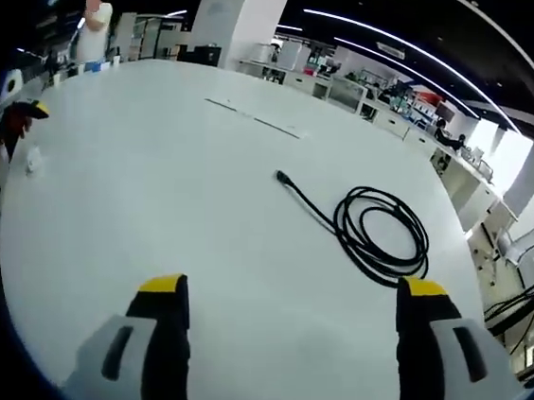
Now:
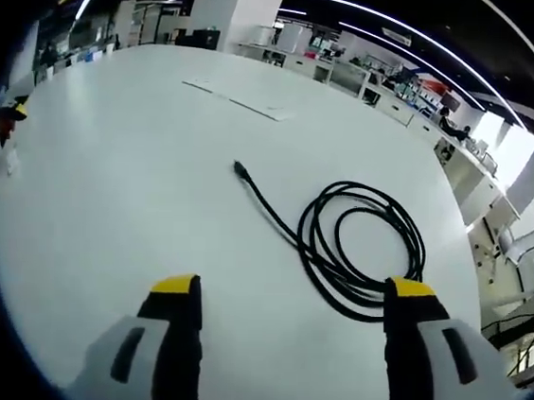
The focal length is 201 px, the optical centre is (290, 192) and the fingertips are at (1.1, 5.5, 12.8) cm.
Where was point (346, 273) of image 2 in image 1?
[374, 251]
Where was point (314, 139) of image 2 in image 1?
[330, 153]
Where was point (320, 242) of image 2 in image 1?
[352, 229]
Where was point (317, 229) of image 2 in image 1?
[348, 219]
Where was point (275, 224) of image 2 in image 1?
[317, 217]
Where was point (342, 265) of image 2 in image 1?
[371, 245]
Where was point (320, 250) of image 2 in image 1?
[352, 234]
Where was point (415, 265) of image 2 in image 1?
[421, 250]
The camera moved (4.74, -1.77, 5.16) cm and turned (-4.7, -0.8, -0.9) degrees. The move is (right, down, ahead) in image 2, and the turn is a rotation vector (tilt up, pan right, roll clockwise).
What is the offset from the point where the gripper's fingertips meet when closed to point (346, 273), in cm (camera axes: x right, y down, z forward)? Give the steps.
Same point in image 1: (374, 251)
Lens distortion: small
Corrected for the turn = (374, 251) rotated by (4.7, 0.8, 0.9) degrees = (375, 235)
Disparity in y = 235 − 273 = -38 px
Pixels from centre = 235 − 192 = 43 px
Depth = (focal length × move down − pixels from centre × move ahead) ÷ disparity = (201 × (-1.77) − 43 × 5.16) ÷ (-38) = (-355.77 − 221.88) ÷ (-38) = -577.65 ÷ (-38) = 15.2 cm
Right of the camera ≈ 4.6 cm
Down from the camera ≈ 6.7 cm
From the fingertips = (right, down, depth) − fingertips = (4.6, 6.7, 15.2) − (1.1, 5.5, 12.8) = (3.5, 1.2, 2.4) cm
Between the fingers? no
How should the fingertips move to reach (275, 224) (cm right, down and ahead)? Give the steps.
Same point in image 1: (317, 217)
Lens distortion: small
Corrected for the turn = (317, 217) rotated by (4.7, 0.8, 0.9) degrees = (319, 201)
Disparity in x = 319 − 275 = 44 px
Pixels from centre = 319 − 290 = 29 px
Depth = (focal length × move right − pixels from centre × move ahead) ÷ disparity = (201 × 4.74 − 29 × 5.16) ÷ 44 = (952.74 − 149.64) ÷ 44 = 803.1 ÷ 44 = 18.3 cm
Right of the camera = (x − centre x) × depth ÷ focal length = (275 − 290) × 18.3 ÷ 201 = -1.4 cm
Down from the camera = (y − centre y) × depth ÷ focal length = (224 − 192) × 18.3 ÷ 201 = 2.9 cm
From the fingertips = (right, down, depth) − fingertips = (-1.4, 2.9, 18.3) − (1.1, 5.5, 12.8) = (-2.5, -2.6, 5.5) cm
Between the fingers? no
